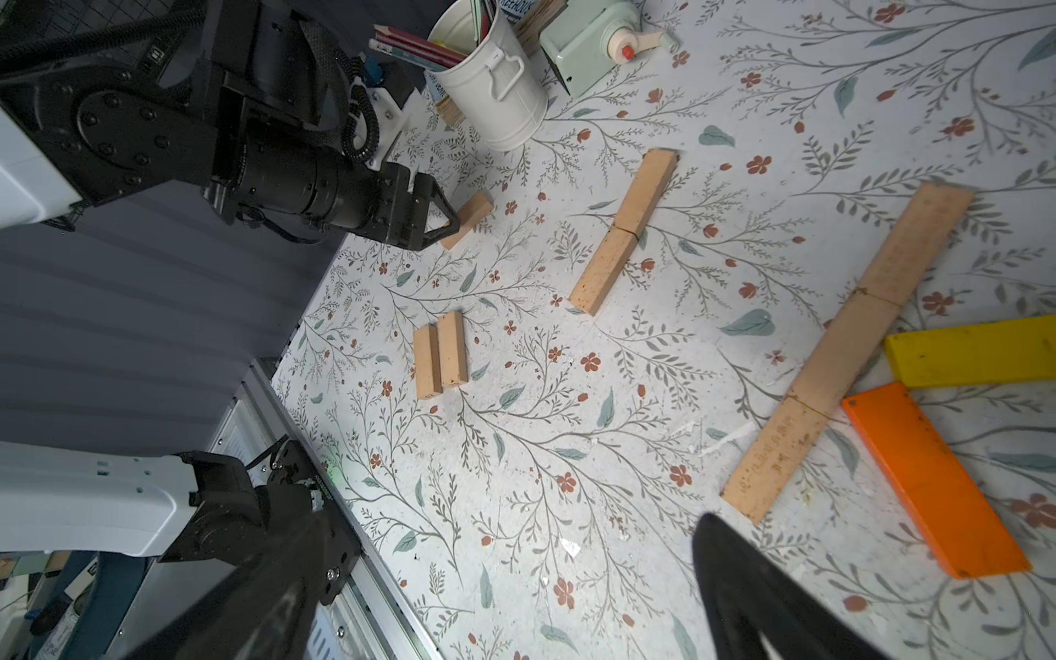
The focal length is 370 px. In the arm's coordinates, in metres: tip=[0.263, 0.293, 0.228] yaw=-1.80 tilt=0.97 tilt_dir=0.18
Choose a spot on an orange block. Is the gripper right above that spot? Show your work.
Orange block: at (931, 479)
Spot straight below the gripper: (664, 508)
Offset right in the picture ≈ 0.140 m
Offset up in the picture ≈ 0.017 m
Picture right, in the arm's axes = (cos(yaw), sin(yaw)) = (cos(-1.80), sin(-1.80)) = (-0.227, -0.974)
Picture up, in the arm's axes = (-sin(yaw), cos(yaw)) = (0.974, -0.227)
Move = offset right · picture right + offset up · picture up = 0.140 · (-0.227, -0.974) + 0.017 · (0.974, -0.227) = (-0.015, -0.140) m
Target = tip + move = (0.263, 0.293) + (-0.015, -0.140) = (0.248, 0.153) m
Length of the move = √((-0.015)² + (-0.140)²) = 0.141 m
Lined up (within 0.02 m)? 0.141 ≥ 0.02, so no
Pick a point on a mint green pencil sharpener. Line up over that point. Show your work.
Mint green pencil sharpener: at (588, 43)
Spot straight below the gripper: (664, 508)
Offset right in the picture ≈ -0.004 m
Offset up in the picture ≈ 0.391 m
Picture right, in the arm's axes = (cos(yaw), sin(yaw)) = (cos(-1.80), sin(-1.80)) = (-0.227, -0.974)
Picture up, in the arm's axes = (-sin(yaw), cos(yaw)) = (0.974, -0.227)
Move = offset right · picture right + offset up · picture up = -0.004 · (-0.227, -0.974) + 0.391 · (0.974, -0.227) = (0.382, -0.085) m
Target = tip + move = (0.263, 0.293) + (0.382, -0.085) = (0.645, 0.208) m
Length of the move = √(0.382² + (-0.085)²) = 0.391 m
Lined up already (within 0.02 m)? 0.391 ≥ 0.02, so no
